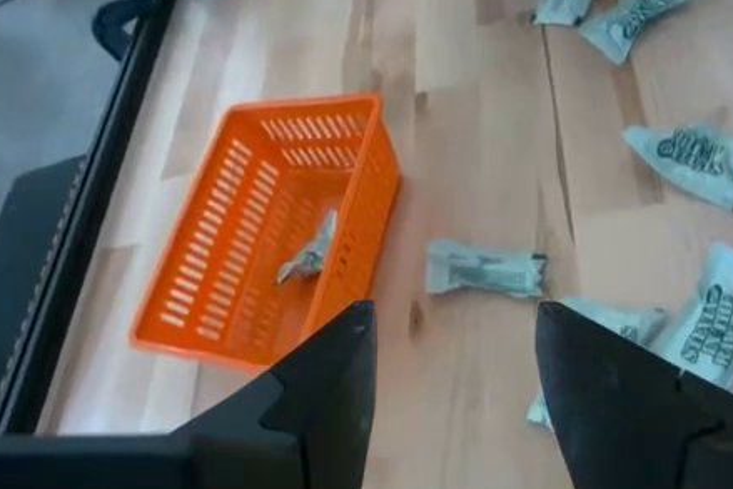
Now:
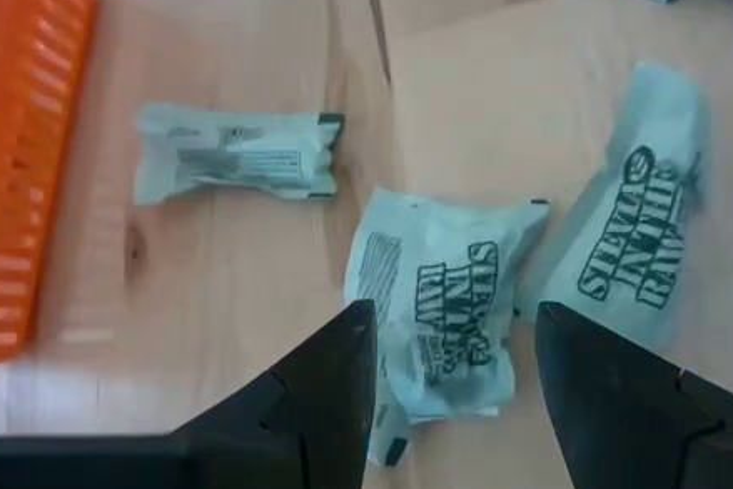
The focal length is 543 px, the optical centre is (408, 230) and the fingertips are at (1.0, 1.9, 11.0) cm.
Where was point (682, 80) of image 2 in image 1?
out of view
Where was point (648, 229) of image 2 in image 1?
[719, 326]
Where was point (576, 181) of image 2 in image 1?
[680, 301]
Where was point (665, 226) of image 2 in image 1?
[728, 325]
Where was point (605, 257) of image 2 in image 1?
[696, 340]
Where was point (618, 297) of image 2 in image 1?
[703, 361]
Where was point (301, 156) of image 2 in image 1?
[525, 275]
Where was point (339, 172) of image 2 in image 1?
[544, 286]
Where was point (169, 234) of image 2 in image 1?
[437, 312]
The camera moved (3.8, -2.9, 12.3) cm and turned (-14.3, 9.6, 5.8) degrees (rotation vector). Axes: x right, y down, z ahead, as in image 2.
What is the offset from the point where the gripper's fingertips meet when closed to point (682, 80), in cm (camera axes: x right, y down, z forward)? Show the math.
Same point in image 1: out of view, so can't triangulate
Estimated depth ≈ 10.4 cm
Right of the camera = (x − centre x) × depth ÷ focal length = (682 − 408) × 10.4 ÷ 543 = 5.2 cm
Down from the camera = (y − centre y) × depth ÷ focal length = (80 − 230) × 10.4 ÷ 543 = -2.9 cm
From the fingertips = (right, down, depth) − fingertips = (5.2, -2.9, 10.4) − (1.0, 1.9, 11.0) = (4.2, -4.8, -0.6) cm
Between the fingers? no
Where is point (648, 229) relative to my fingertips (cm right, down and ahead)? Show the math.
Same point in image 1: (719, 326)
Lens distortion: small
Without the rotation = (719, 326) rotated by (14.3, -9.6, -5.8) degrees = (607, 162)
Disparity in y = 162 − 229 = -67 px
Pixels from centre = 162 − 230 = -68 px
Depth = (focal length × move down − pixels from centre × move ahead) ÷ disparity = (543 × (-2.9) − (-68) × 12.3) ÷ (-67) = (-1574.7 − (-836.4)) ÷ (-67) = -738.3 ÷ (-67) = 11.0 cm
Right of the camera = (x − centre x) × depth ÷ focal length = (648 − 408) × 11.0 ÷ 543 = 4.9 cm
Down from the camera = (y − centre y) × depth ÷ focal length = (229 − 230) × 11.0 ÷ 543 = 0.0 cm
From the fingertips = (right, down, depth) − fingertips = (4.9, 0.0, 11.0) − (1.0, 1.9, 11.0) = (3.9, -1.9, 0.0) cm
Between the fingers? maybe
